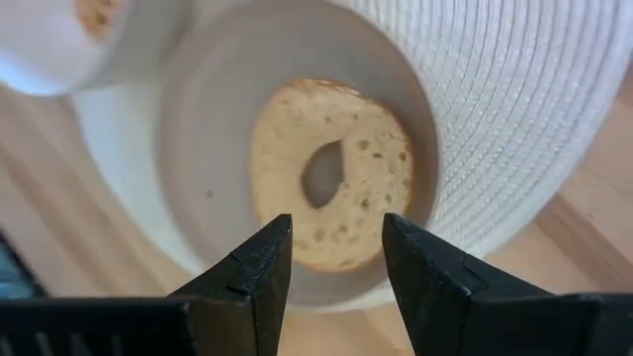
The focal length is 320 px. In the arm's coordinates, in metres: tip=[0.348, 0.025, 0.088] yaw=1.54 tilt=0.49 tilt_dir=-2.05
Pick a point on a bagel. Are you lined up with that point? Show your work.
Bagel: at (317, 114)
Going straight down, the gripper lands at: (391, 193)
Error right in the image ≈ -0.041 m
Error up in the image ≈ 0.042 m
Image right, in the arm's axes = (cos(yaw), sin(yaw)) = (cos(1.54), sin(1.54)) = (0.031, 1.000)
Image up, in the arm's axes = (-sin(yaw), cos(yaw)) = (-1.000, 0.031)
Move = error right × image right + error up × image up = -0.041 × (0.031, 1.000) + 0.042 × (-1.000, 0.031) = (-0.043, -0.040) m
Goal = tip + move = (0.348, 0.025) + (-0.043, -0.040) = (0.305, -0.015) m
Length of the move = √((-0.043)² + (-0.040)²) = 0.059 m
Lined up (within 0.02 m)? 0.059 ≥ 0.02, so no
